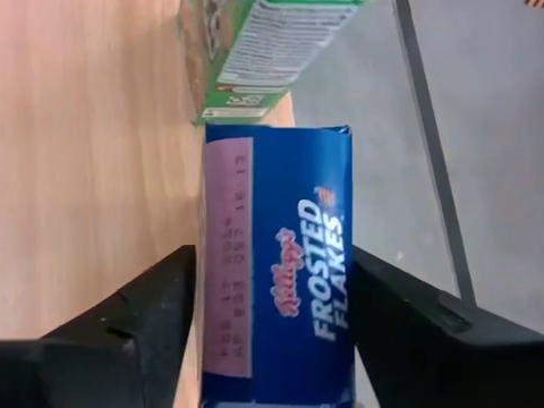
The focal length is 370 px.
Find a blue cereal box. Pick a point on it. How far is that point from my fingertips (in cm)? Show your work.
Where the fingertips would meet: at (277, 265), depth: about 10.9 cm
Blue cereal box: at (277, 210), depth: about 8.5 cm
Ahead = object depth - fingertip depth = 8.5 - 10.9 = -2.4 cm
Right of the fingertips: about -0.2 cm
Down from the fingertips: about -1.7 cm
Distance = sqrt(ahead^2 + right^2 + down^2) = sqrt((-2.4)^2 + (-0.2)^2 + (-1.7)^2) = 2.9 cm
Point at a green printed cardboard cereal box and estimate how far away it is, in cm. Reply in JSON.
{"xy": [254, 40], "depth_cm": 12.7}
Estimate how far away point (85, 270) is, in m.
0.189
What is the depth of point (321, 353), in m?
0.082
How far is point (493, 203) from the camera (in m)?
1.573
